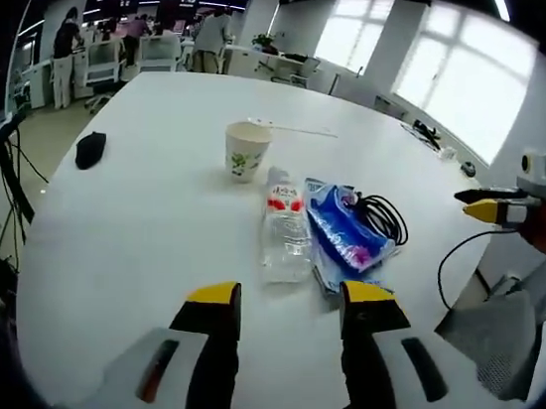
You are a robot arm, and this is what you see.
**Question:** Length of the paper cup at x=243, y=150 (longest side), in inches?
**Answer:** 3.9 inches, roughly.

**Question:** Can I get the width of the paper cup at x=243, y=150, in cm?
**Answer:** I'd say 6.1 centimetres.

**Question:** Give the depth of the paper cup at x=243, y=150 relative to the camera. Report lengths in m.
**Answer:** 0.295 metres or so.

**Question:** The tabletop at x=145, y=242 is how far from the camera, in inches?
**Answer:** Looks like 8.0 inches.

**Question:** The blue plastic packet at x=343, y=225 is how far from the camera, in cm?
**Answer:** Looks like 29.2 centimetres.

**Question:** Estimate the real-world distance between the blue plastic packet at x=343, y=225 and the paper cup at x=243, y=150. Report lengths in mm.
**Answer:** I get 181 millimetres.

